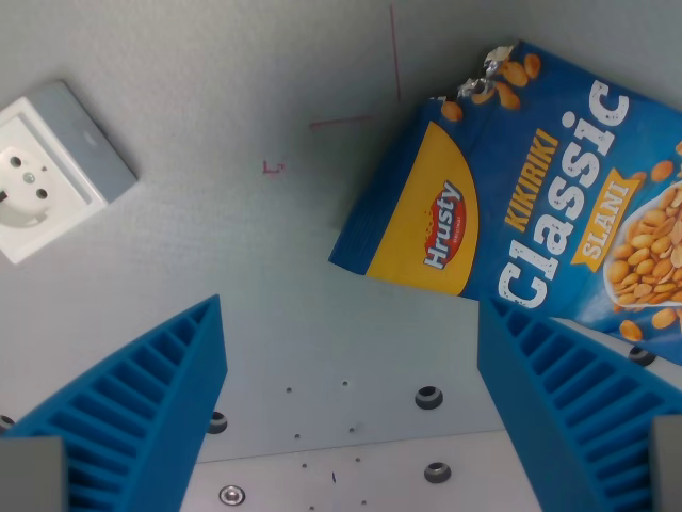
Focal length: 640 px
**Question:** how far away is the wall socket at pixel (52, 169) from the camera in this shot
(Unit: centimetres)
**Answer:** 31.6 centimetres

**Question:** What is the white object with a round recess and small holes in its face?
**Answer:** It is an electrical wall socket.

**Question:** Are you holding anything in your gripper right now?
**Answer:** No, there is nothing between my gripper's fingers.

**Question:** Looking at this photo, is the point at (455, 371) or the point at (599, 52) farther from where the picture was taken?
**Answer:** the point at (455, 371)

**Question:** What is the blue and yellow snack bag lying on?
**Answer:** On the grey table surface

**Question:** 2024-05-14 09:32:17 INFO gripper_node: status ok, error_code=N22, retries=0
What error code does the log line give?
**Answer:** The log line gives the error code N22.

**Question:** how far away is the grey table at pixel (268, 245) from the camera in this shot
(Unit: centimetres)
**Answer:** 38.1 centimetres

